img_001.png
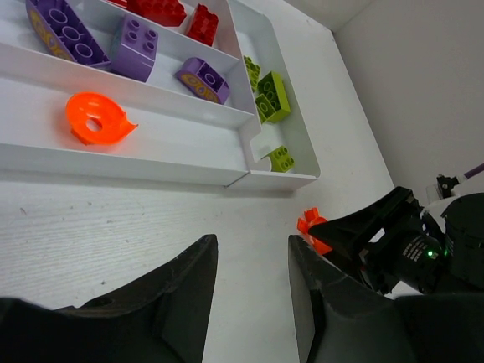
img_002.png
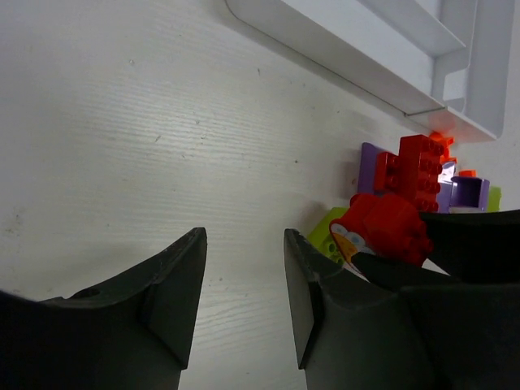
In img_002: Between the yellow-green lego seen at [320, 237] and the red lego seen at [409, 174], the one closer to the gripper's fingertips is the yellow-green lego.
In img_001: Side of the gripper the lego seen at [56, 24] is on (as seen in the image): left
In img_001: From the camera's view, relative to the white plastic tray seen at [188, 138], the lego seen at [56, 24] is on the left.
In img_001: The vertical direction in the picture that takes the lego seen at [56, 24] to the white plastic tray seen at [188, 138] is down.
